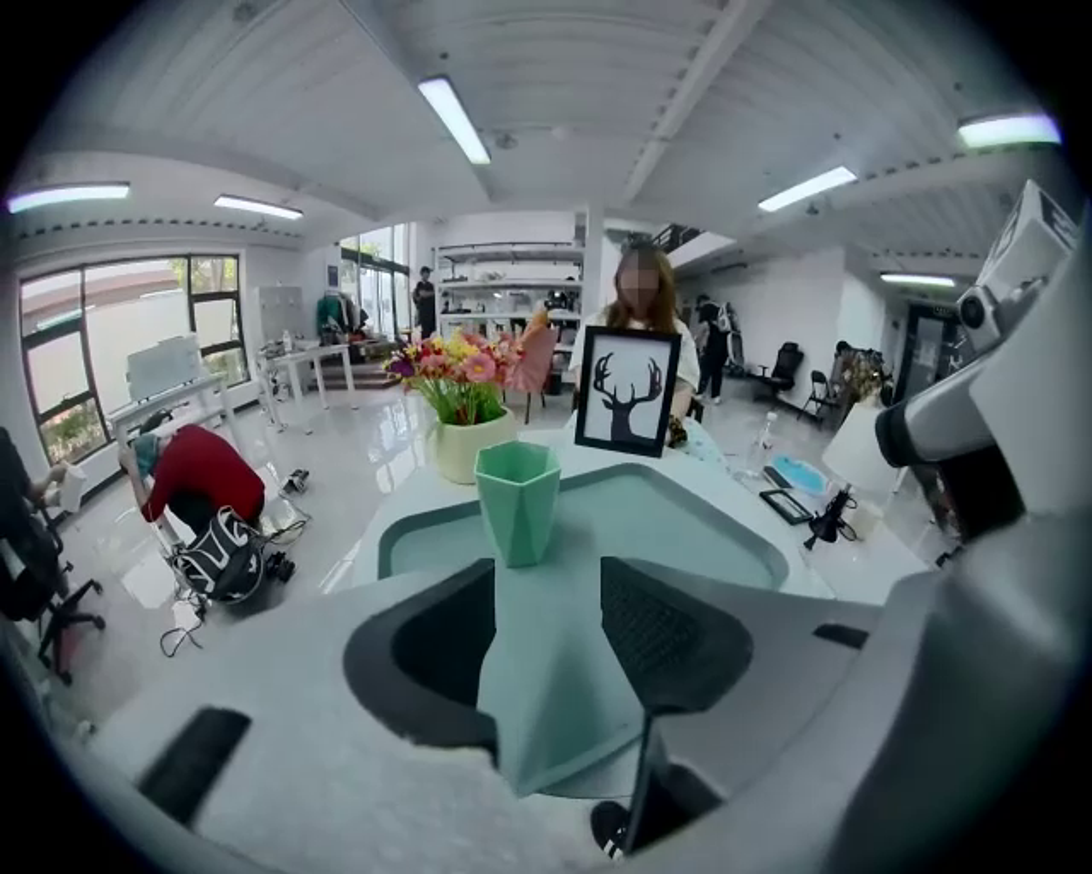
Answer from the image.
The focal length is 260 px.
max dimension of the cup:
4 in.
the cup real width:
2 in.
